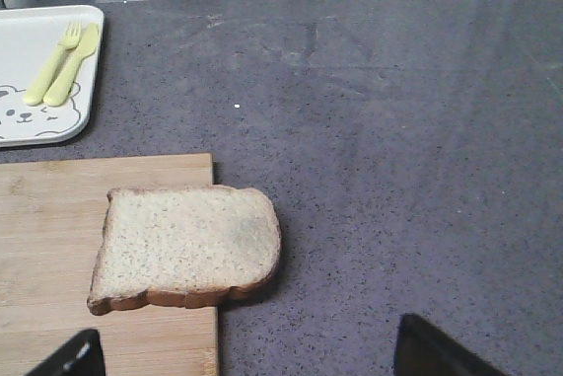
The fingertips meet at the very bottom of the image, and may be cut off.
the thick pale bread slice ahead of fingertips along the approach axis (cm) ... 23.9
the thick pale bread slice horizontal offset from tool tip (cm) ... 5.0 to the left
